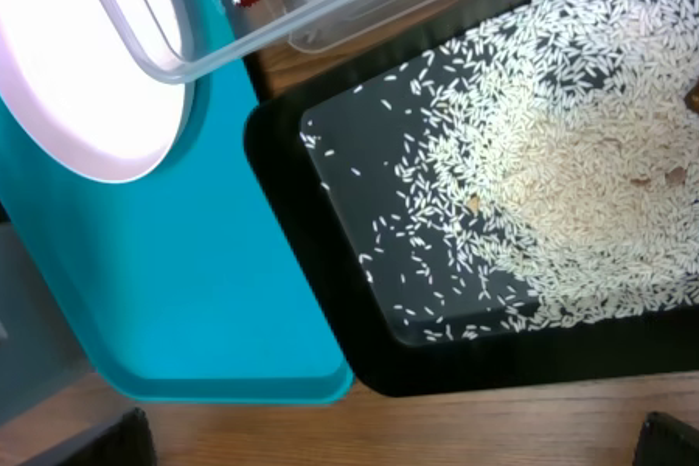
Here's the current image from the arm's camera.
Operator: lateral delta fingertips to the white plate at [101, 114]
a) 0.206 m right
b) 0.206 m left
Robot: b
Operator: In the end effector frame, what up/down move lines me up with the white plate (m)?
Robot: 0.014 m up.
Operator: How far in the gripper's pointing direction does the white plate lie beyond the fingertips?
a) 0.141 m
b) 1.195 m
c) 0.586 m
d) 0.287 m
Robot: d
